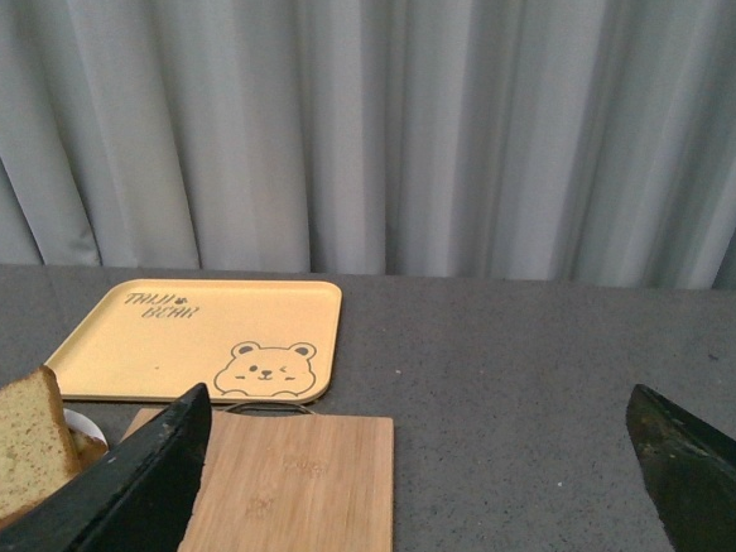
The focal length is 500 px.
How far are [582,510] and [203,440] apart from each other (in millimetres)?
391

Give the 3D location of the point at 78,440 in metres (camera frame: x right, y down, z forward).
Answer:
(-0.230, 0.130, 0.393)

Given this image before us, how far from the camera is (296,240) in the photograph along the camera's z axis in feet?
2.353

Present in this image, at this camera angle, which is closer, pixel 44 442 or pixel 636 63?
pixel 44 442

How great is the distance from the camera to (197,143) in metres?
0.664

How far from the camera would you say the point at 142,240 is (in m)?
0.715

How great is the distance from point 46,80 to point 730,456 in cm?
77.4

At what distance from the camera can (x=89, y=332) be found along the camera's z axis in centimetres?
60.1

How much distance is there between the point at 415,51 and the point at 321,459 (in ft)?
1.595

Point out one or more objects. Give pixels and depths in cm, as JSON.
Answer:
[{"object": "bamboo board", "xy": [284, 505], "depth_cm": 37.5}]

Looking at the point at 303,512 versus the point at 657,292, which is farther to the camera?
the point at 657,292

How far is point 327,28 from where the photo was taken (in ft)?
1.939

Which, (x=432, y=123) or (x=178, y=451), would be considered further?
(x=432, y=123)

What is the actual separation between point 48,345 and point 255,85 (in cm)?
39.2

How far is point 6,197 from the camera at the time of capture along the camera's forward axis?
0.698m

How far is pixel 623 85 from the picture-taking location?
62.9 cm

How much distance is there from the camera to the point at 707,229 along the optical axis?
675 mm

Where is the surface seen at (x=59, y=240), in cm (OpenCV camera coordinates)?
(-44.4, -5.1, 72.0)
